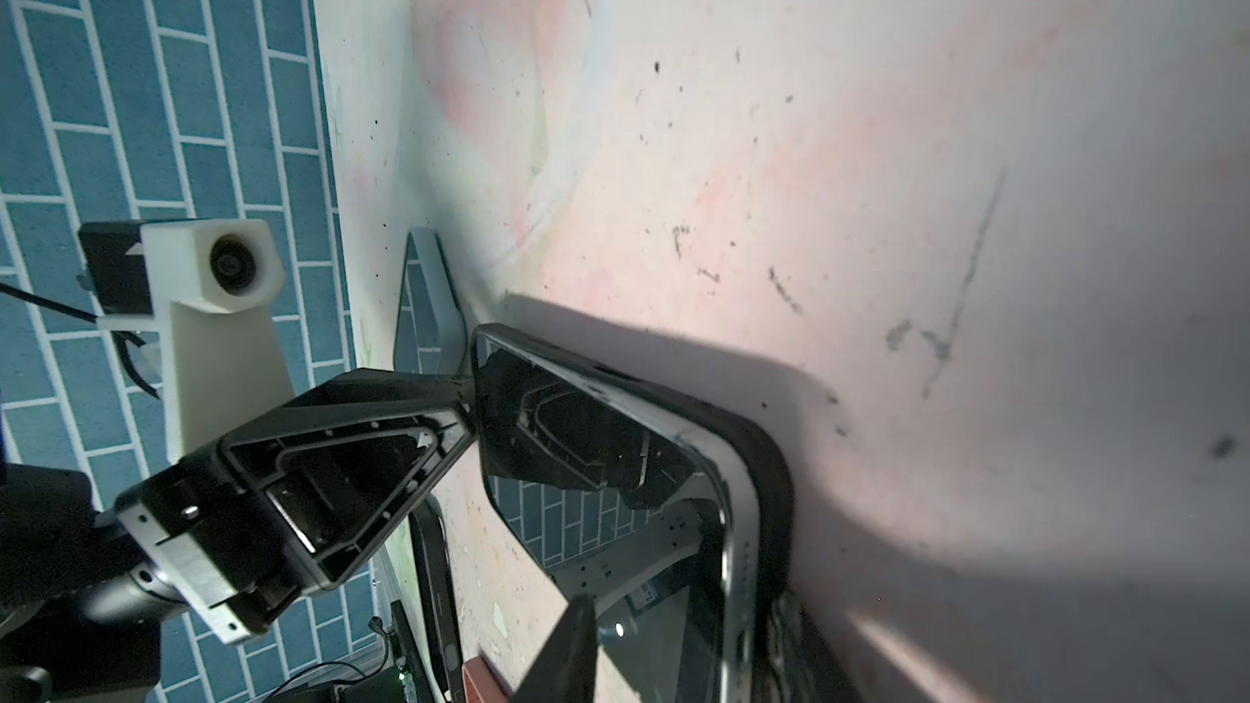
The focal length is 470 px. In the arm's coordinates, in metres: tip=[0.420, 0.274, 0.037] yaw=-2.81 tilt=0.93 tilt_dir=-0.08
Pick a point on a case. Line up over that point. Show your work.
Case: pixel (775, 483)
Spot straight below the gripper: (685, 608)
Offset right in the picture: about 0.013 m
Offset up in the picture: about 0.026 m
Picture right, in the arm's axes = (cos(yaw), sin(yaw)) = (cos(-2.81), sin(-2.81)) = (-0.946, -0.326)
Picture up, in the arm's axes = (-sin(yaw), cos(yaw)) = (0.326, -0.946)
Move = offset right * picture right + offset up * picture up = 0.013 * (-0.946, -0.326) + 0.026 * (0.326, -0.946) = (-0.004, -0.029) m
New position = tip + move = (0.420, 0.274) + (-0.004, -0.029) = (0.416, 0.245) m
Length of the move = sqrt((-0.004)^2 + (-0.029)^2) = 0.029 m
Lined up already (within 0.02 m)? 0.029 >= 0.02, so no
